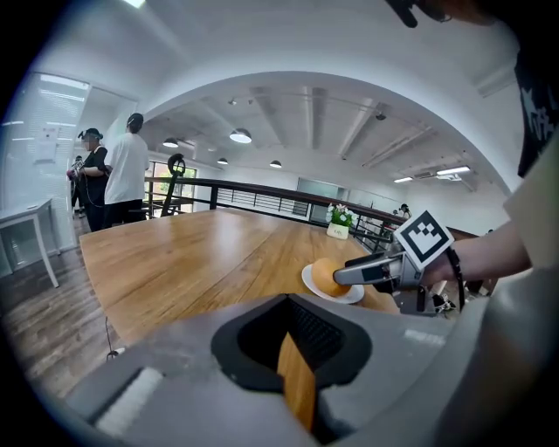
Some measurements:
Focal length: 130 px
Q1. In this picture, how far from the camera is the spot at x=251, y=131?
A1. 4521 millimeters or so.

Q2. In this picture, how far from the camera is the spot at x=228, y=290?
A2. 223 millimeters or so.

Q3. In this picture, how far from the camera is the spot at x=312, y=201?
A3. 1007 millimeters or so.

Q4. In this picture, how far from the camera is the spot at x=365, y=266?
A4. 183 millimeters or so.

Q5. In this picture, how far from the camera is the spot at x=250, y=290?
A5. 236 millimeters or so.

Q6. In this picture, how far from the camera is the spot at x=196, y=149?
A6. 4626 millimeters or so.

